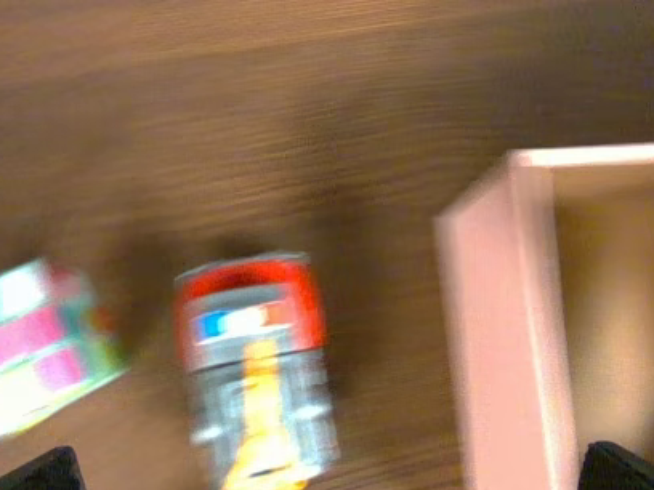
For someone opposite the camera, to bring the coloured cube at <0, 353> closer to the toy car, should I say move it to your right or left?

left

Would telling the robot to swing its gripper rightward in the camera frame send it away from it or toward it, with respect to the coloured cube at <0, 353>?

away from it

